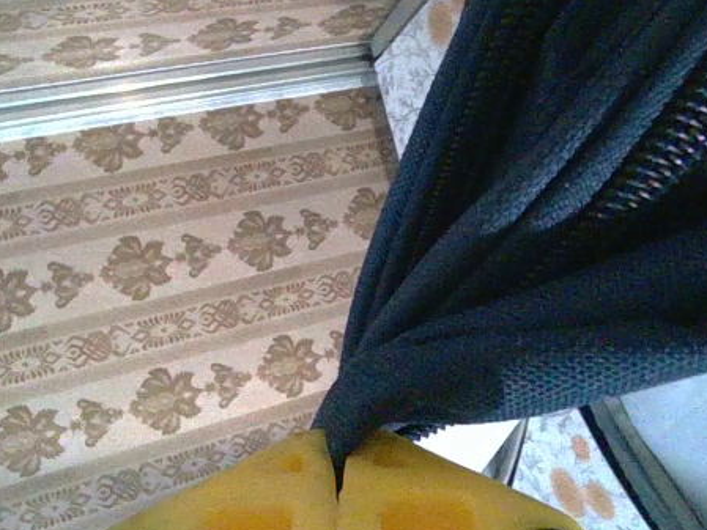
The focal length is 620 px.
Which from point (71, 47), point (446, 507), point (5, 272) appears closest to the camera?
point (446, 507)

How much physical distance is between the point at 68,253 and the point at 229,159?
19.6cm

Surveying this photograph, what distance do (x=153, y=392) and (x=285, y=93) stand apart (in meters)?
0.359

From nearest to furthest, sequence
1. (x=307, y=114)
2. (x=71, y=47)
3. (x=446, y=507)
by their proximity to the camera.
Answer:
(x=446, y=507), (x=71, y=47), (x=307, y=114)

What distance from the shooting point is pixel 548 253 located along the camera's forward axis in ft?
0.300

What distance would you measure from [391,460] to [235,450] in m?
0.613

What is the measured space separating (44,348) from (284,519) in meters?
0.616

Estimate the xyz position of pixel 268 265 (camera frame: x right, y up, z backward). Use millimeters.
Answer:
(-95, 1, -683)

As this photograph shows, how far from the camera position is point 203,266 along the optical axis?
66.1cm

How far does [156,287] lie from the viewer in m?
0.644

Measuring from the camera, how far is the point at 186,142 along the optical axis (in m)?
0.665

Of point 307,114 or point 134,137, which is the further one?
point 307,114

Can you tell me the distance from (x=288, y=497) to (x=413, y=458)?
18 mm

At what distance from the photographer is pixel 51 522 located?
1.955ft

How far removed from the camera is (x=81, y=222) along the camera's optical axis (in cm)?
62.5

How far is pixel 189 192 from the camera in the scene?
662 mm

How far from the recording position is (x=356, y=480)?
7.5cm

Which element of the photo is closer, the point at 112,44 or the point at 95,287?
the point at 112,44

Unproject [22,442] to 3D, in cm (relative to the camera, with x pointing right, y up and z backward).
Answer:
(-32.2, -17.3, -59.3)

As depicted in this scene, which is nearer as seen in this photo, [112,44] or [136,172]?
[112,44]

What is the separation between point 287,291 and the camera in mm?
687

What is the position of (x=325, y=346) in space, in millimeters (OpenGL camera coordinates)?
(-32, -90, -695)
